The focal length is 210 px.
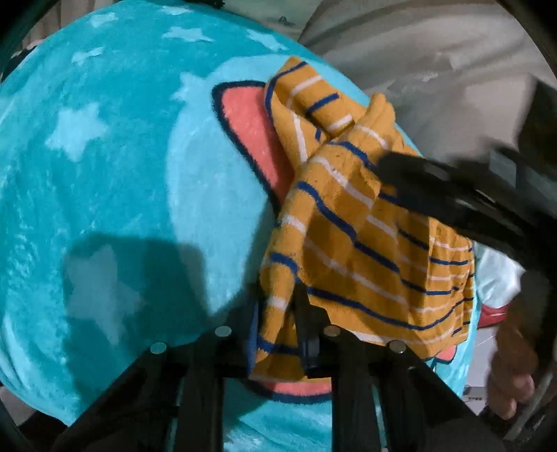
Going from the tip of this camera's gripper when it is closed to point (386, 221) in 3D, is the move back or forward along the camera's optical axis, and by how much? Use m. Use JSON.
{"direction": "forward", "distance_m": 0.024}

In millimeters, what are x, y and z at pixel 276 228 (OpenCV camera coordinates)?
(-1, -2, 118)

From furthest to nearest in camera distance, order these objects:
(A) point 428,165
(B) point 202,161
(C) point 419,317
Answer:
(C) point 419,317 > (B) point 202,161 > (A) point 428,165

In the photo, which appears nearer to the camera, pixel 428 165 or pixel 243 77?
pixel 428 165

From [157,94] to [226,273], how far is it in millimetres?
146

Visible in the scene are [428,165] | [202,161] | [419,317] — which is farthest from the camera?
[419,317]

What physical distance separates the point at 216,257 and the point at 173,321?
45mm

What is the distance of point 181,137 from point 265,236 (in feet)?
0.30

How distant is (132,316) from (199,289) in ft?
0.14

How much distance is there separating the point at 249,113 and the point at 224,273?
129 mm

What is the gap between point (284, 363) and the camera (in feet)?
0.36

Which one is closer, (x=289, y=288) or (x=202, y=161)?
(x=289, y=288)

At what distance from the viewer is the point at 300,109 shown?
15.4 centimetres

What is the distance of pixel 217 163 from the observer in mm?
134

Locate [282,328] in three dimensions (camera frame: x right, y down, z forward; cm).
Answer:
(0.3, 5.3, 11.2)

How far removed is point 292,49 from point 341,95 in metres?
0.17

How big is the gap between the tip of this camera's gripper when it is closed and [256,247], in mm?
29

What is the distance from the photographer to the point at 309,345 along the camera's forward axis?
7.2 centimetres

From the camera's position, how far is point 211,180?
130mm

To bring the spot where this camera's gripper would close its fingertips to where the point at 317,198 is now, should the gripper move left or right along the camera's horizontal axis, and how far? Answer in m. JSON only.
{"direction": "right", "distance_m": 0.024}

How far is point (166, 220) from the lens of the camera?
11.1 centimetres

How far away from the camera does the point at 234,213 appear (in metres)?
0.13

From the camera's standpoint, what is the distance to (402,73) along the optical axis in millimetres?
256

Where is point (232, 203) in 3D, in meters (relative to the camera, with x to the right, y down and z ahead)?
(-0.028, -0.019, 0.133)

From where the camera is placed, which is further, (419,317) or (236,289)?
(419,317)

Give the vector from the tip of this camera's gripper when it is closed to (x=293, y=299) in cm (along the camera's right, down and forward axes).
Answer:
(0.9, -0.1, -2.5)

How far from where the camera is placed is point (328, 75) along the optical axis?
24.5 cm
